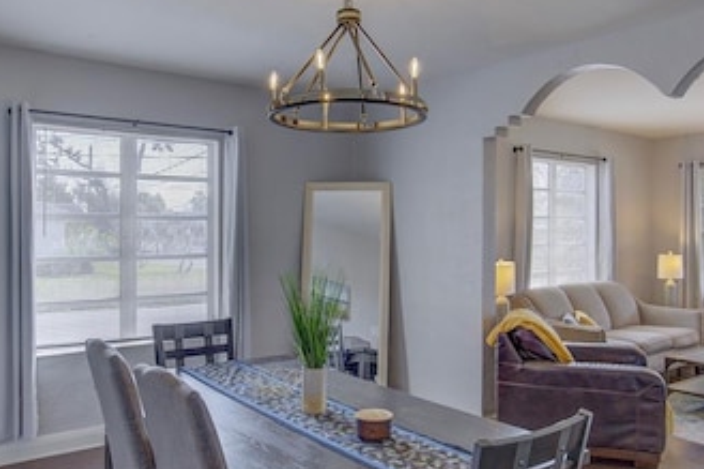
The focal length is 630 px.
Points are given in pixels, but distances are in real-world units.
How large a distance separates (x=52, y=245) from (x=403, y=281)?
8.30 feet

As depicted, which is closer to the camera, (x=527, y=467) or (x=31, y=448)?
(x=527, y=467)

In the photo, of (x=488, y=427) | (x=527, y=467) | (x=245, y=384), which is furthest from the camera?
(x=245, y=384)

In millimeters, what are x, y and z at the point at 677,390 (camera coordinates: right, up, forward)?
(2515, -1204, 4842)

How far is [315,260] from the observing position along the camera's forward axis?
512 centimetres

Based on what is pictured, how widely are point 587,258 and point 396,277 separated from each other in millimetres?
3208

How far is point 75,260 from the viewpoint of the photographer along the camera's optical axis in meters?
4.20

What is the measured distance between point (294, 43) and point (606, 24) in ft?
5.80

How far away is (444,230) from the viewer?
183 inches

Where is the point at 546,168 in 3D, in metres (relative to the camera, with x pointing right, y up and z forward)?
(2.11, 0.72, 6.77)

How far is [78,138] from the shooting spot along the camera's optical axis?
4.23 metres

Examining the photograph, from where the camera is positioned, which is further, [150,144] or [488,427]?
[150,144]

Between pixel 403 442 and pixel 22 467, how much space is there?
283 cm

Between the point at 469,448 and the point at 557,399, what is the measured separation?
6.90ft

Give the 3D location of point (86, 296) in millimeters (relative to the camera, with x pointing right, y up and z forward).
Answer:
(-1774, -413, 4247)

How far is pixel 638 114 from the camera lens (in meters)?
6.25

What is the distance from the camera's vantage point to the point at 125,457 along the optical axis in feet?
7.13

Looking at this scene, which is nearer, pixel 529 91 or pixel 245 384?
pixel 245 384

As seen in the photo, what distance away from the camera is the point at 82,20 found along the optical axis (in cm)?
339

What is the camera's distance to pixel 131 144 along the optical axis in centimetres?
442

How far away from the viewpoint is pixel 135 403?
81.3 inches

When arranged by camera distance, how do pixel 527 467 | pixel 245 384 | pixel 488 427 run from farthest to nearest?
pixel 245 384 → pixel 488 427 → pixel 527 467

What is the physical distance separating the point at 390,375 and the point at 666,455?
2.02 meters
